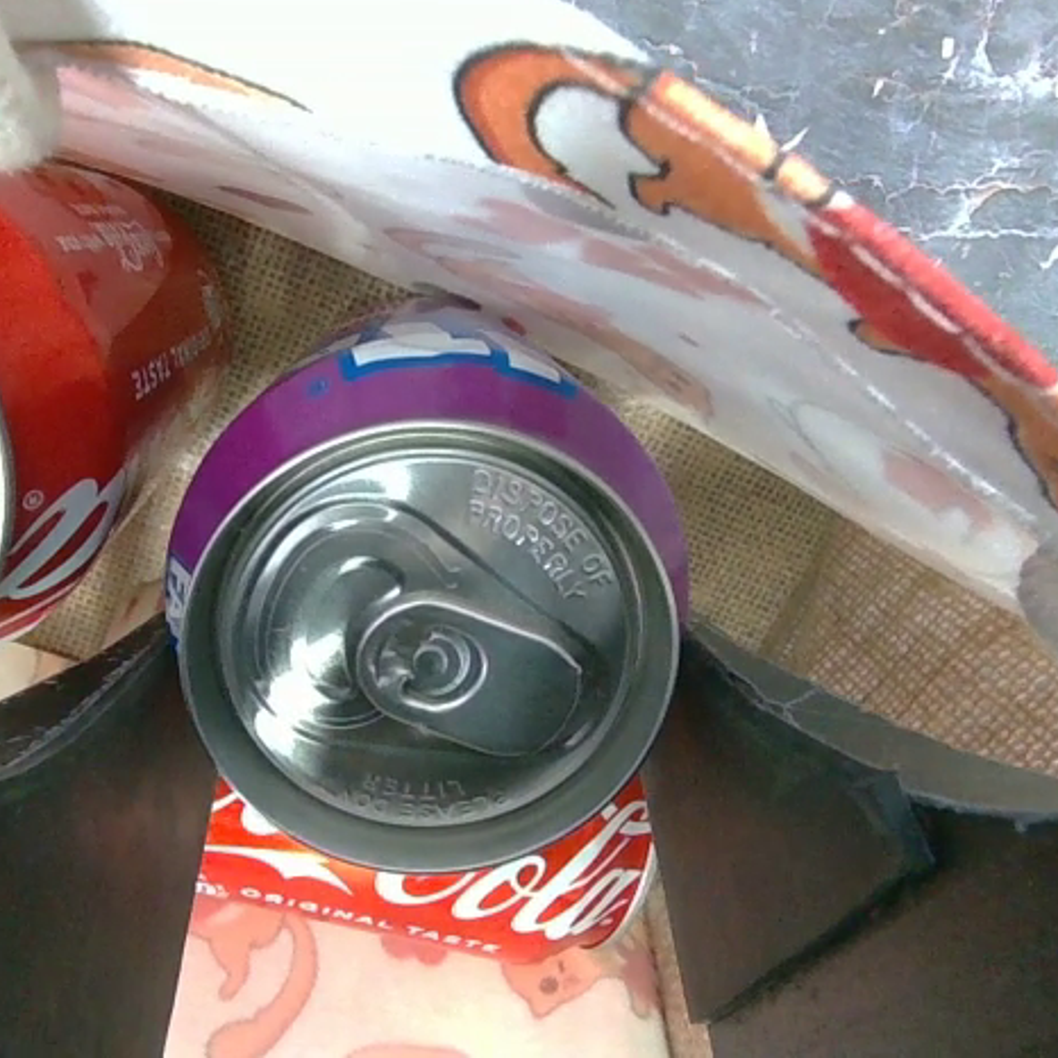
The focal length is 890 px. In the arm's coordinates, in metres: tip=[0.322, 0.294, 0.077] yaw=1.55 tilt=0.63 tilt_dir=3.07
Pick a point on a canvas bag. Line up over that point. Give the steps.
Canvas bag: pixel (450, 132)
Going straight down, the gripper lands at: (427, 616)
Offset right in the picture ≈ 0.000 m
Offset up in the picture ≈ 0.066 m
Picture right, in the arm's axes = (cos(yaw), sin(yaw)) = (cos(1.55), sin(1.55)) = (0.021, 1.000)
Picture up, in the arm's axes = (-sin(yaw), cos(yaw)) = (-1.000, 0.021)
Move = offset right * picture right + offset up * picture up = 0.000 * (0.021, 1.000) + 0.066 * (-1.000, 0.021) = (-0.066, 0.001) m
Goal = tip + move = (0.322, 0.294) + (-0.066, 0.001) = (0.256, 0.295) m
Distance to move = sqrt((-0.066)^2 + 0.001^2) = 0.066 m
Lined up to begin with (within 0.02 m)? 0.066 >= 0.02, so no
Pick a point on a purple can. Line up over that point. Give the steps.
Purple can: pixel (425, 571)
Going straight down, the gripper lands at: (427, 616)
Offset right in the picture ≈ -0.001 m
Offset up in the picture ≈ 0.024 m
Picture right, in the arm's axes = (cos(yaw), sin(yaw)) = (cos(1.55), sin(1.55)) = (0.021, 1.000)
Picture up, in the arm's axes = (-sin(yaw), cos(yaw)) = (-1.000, 0.021)
Move = offset right * picture right + offset up * picture up = -0.001 * (0.021, 1.000) + 0.024 * (-1.000, 0.021) = (-0.024, 0.000) m
Goal = tip + move = (0.322, 0.294) + (-0.024, 0.000) = (0.298, 0.294) m
Distance to move = sqrt((-0.024)^2 + 0.000^2) = 0.024 m
Lined up to begin with (within 0.02 m)? 0.024 >= 0.02, so no
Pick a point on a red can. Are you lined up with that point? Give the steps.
Red can: pixel (17, 325)
Going straight down, the gripper lands at: (427, 616)
Offset right in the picture ≈ -0.043 m
Offset up in the picture ≈ 0.050 m
Picture right, in the arm's axes = (cos(yaw), sin(yaw)) = (cos(1.55), sin(1.55)) = (0.021, 1.000)
Picture up, in the arm's axes = (-sin(yaw), cos(yaw)) = (-1.000, 0.021)
Move = offset right * picture right + offset up * picture up = -0.043 * (0.021, 1.000) + 0.050 * (-1.000, 0.021) = (-0.051, -0.042) m
Goal = tip + move = (0.322, 0.294) + (-0.051, -0.042) = (0.271, 0.252) m
Distance to move = sqrt((-0.051)^2 + (-0.042)^2) = 0.066 m
Lined up (within 0.02 m)? 0.066 >= 0.02, so no
